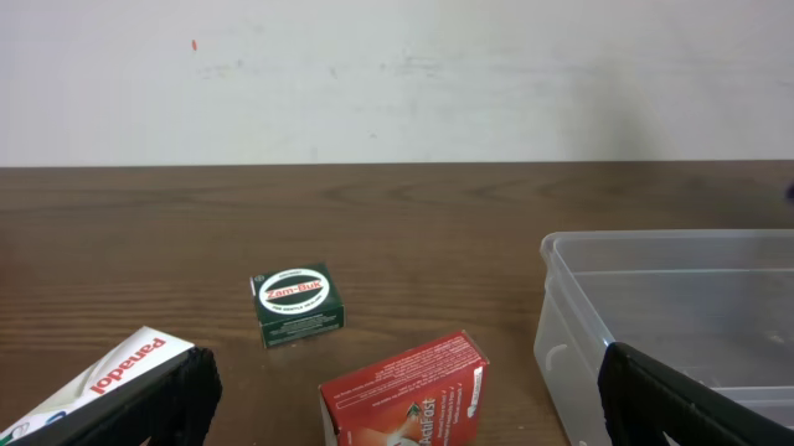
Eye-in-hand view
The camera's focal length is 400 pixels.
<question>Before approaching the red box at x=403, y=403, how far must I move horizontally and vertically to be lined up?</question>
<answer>I'd say 0.2 cm to the right and 9.2 cm down.</answer>
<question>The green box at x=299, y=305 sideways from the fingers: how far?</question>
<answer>Best guess: 7.8 cm to the left.</answer>
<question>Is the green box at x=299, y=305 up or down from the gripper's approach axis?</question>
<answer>In gripper coordinates, the vertical direction toward the green box at x=299, y=305 is down.</answer>
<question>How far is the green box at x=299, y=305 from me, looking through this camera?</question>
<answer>I'd estimate 31.4 cm.</answer>
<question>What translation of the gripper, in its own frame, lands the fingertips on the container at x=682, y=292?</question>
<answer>Measured from the fingertips in the gripper's frame, the container at x=682, y=292 lies 21.3 cm to the right, 10.7 cm down and 17.6 cm forward.</answer>
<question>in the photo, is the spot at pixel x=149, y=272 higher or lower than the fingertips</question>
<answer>The spot at pixel x=149, y=272 is higher in the photo.</answer>
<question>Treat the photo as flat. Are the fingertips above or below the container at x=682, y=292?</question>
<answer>In the photo, the fingertips are below the container at x=682, y=292.</answer>
